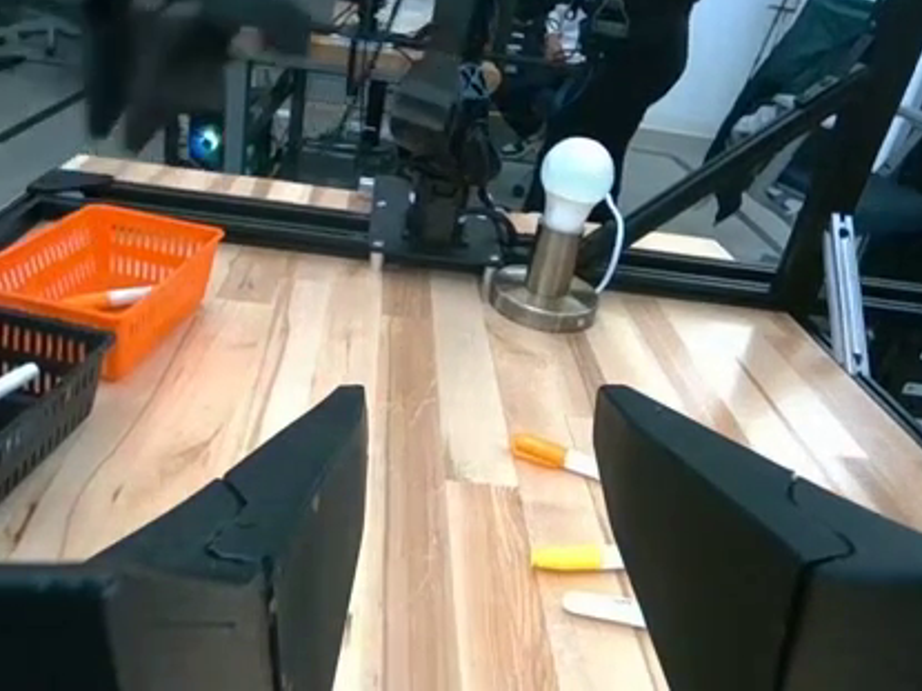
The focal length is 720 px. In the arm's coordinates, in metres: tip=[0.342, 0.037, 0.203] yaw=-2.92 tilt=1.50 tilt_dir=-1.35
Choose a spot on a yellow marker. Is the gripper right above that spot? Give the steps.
Yellow marker: at (558, 558)
Spot straight below the gripper: below the image
Gap right in the image ≈ 0.077 m
Gap up in the image ≈ 0.194 m
Image right, in the arm's axes = (cos(yaw), sin(yaw)) = (cos(-2.92), sin(-2.92)) = (-0.976, -0.220)
Image up, in the arm's axes = (-sin(yaw), cos(yaw)) = (0.220, -0.976)
Move = gap right × image right + gap up × image up = 0.077 × (-0.976, -0.220) + 0.194 × (0.220, -0.976) = (-0.032, -0.206) m
Goal = tip + move = (0.342, 0.037) + (-0.032, -0.206) = (0.310, -0.169) m
Distance to move = √((-0.032)² + (-0.206)²) = 0.208 m
Lined up (within 0.02 m)? 0.208 ≥ 0.02, so no
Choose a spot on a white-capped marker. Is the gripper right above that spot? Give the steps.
White-capped marker: at (612, 609)
Spot straight below the gripper: below the image
Gap right in the image ≈ 0.100 m
Gap up in the image ≈ 0.167 m
Image right, in the arm's axes = (cos(yaw), sin(yaw)) = (cos(-2.92), sin(-2.92)) = (-0.976, -0.220)
Image up, in the arm's axes = (-sin(yaw), cos(yaw)) = (0.220, -0.976)
Move = gap right × image right + gap up × image up = 0.100 × (-0.976, -0.220) + 0.167 × (0.220, -0.976) = (-0.061, -0.185) m
Goal = tip + move = (0.342, 0.037) + (-0.061, -0.185) = (0.281, -0.148) m
Distance to move = √((-0.061)² + (-0.185)²) = 0.195 m
Lined up (within 0.02 m)? 0.195 ≥ 0.02, so no
